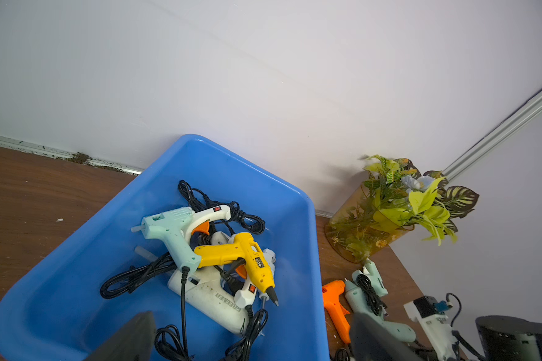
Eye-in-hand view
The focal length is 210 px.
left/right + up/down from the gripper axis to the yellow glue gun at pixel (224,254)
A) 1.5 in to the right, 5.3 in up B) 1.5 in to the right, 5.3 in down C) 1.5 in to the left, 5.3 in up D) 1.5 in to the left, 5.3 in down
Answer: D)
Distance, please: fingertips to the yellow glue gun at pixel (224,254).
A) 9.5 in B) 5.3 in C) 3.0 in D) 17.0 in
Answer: A)
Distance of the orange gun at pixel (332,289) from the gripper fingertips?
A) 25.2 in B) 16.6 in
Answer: B)
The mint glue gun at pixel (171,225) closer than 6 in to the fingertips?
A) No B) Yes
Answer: A)
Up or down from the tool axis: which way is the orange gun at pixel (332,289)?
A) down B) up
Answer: A)
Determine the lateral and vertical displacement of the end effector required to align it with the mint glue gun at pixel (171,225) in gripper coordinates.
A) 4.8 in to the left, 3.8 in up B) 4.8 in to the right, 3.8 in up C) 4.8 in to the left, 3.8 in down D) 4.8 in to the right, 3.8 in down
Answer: C)
